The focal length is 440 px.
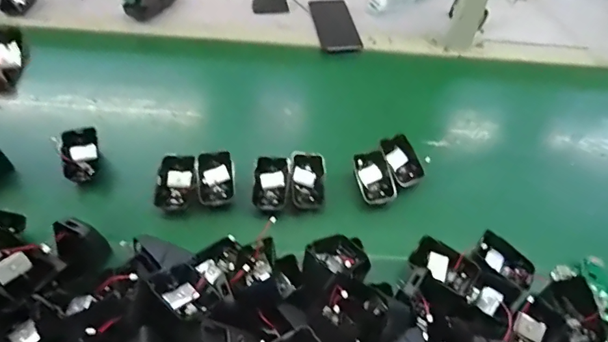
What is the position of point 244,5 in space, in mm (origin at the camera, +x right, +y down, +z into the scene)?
(-121, -337, 888)

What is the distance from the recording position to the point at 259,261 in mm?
463

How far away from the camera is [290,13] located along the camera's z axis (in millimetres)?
847

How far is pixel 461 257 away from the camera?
46.0 cm

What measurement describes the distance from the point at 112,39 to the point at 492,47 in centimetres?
66.2

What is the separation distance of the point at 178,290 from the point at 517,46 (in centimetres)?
74.5

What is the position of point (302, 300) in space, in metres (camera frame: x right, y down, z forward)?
(-0.002, 0.128, 0.436)

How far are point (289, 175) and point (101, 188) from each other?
0.809 ft

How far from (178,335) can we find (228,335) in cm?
5.2

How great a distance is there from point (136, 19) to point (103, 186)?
0.368 m

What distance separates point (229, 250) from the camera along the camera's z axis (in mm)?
491

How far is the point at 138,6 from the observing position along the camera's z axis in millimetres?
785

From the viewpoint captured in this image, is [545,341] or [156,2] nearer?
[545,341]

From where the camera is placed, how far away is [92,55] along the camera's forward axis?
2.337ft

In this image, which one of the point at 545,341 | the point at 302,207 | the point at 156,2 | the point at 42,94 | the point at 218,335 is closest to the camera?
the point at 218,335

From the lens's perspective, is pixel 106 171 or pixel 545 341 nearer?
pixel 545 341

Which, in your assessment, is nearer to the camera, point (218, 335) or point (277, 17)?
point (218, 335)

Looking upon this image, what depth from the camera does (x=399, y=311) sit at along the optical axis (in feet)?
1.289

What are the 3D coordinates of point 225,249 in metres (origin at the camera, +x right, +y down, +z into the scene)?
(-0.087, 0.087, 0.490)

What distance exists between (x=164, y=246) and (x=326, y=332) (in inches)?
7.56

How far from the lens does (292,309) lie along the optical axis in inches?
17.10

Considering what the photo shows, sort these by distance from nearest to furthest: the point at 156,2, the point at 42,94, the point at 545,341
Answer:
the point at 545,341 → the point at 42,94 → the point at 156,2

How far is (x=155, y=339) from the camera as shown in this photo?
38.9 centimetres
